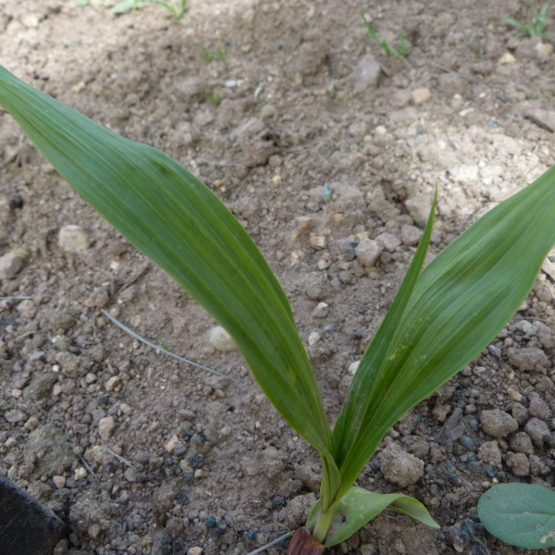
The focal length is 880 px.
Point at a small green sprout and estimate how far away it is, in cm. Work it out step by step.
Pixel: (384, 43)
Edges: (361, 18), (406, 55)
Apparent size = sqrt((406 - 361)^2 + (55 - 18)^2) = 58 px
Real size ≈ 3.9 cm
Depth = focal length * real size / apparent size = 880 * 3.9 / 58 = 59.2 cm
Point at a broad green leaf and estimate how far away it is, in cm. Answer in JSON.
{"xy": [175, 239], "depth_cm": 29.9}
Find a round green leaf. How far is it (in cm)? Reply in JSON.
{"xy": [525, 515], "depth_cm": 36.4}
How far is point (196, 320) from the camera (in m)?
0.466
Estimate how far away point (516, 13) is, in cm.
59.5
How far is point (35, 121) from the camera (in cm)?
30.3
